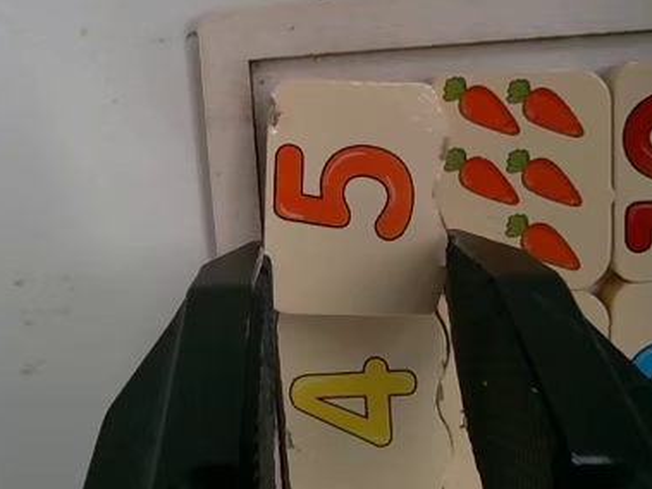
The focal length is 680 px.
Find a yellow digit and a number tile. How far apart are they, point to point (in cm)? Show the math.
Yellow digit: pixel (375, 384), depth ~ 11.4 cm
Number tile: pixel (353, 229), depth ~ 9.9 cm
Gap in the image plane ~ 2.8 cm
Depth gap = 11.4 - 9.9 = 1.5 cm
Straight-line distance = sqrt(gap in the image plane**2 + depth gap**2) = sqrt(2.8**2 + 1.5**2) = 3.2 cm
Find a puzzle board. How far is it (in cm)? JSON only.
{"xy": [587, 119], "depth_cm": 10.7}
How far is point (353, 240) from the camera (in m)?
0.099
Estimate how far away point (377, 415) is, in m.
0.115
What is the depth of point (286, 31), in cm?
11.0
